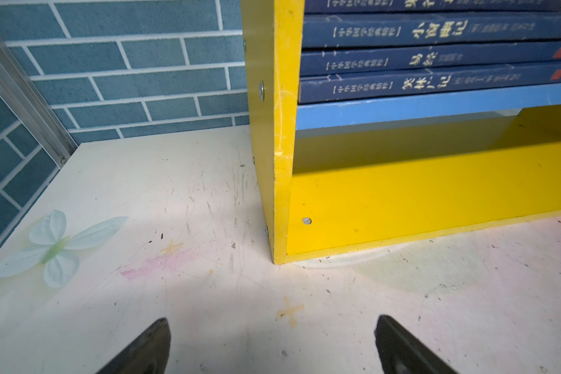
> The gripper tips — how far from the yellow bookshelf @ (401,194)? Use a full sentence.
Measured at the fingertips, my distance to the yellow bookshelf @ (401,194) is 23 cm.
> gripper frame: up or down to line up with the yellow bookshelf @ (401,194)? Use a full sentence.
In the gripper's frame, the vertical direction toward the yellow bookshelf @ (401,194) is down.
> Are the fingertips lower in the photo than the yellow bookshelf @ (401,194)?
Yes.
